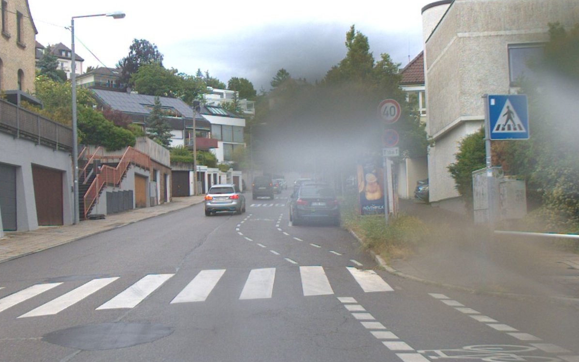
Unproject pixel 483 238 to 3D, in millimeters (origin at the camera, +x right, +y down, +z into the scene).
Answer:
(5075, 1436, 20835)

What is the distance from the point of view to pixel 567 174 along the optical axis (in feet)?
62.8

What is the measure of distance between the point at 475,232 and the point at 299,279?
9577mm

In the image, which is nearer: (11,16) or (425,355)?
(425,355)

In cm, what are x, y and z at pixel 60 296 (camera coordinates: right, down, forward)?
(-376, 182, 1258)

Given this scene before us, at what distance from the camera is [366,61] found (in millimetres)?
31659

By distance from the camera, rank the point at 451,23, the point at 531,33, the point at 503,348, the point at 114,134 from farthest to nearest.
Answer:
the point at 114,134 → the point at 451,23 → the point at 531,33 → the point at 503,348

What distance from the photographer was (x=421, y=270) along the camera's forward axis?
1524cm

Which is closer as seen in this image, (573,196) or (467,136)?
(573,196)

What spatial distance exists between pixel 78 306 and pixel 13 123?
17.4m

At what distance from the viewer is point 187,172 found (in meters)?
73.4

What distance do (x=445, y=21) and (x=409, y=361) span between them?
83.5 ft

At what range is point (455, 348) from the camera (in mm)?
8279

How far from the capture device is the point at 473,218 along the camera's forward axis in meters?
27.4

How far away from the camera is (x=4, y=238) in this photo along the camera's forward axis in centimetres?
2509

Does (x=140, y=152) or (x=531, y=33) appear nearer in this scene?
(x=531, y=33)

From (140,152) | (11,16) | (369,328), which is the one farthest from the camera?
(140,152)

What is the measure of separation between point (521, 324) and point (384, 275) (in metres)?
5.11

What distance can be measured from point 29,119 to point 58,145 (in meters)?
3.53

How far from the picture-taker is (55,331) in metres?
9.32

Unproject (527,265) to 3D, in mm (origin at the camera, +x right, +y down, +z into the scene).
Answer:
(4529, 1542, 15233)

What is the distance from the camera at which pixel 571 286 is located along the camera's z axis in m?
13.1

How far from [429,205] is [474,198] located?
1088 cm
